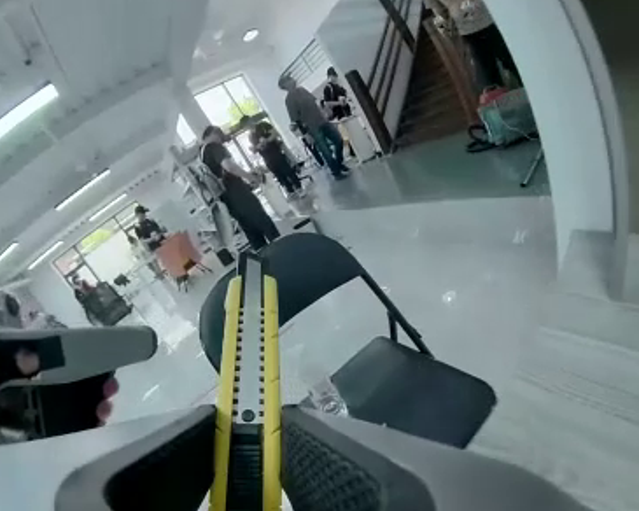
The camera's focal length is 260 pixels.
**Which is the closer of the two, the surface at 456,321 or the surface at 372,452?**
the surface at 372,452

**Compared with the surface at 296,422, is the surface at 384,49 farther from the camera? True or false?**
true

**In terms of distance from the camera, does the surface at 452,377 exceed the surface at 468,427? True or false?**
true

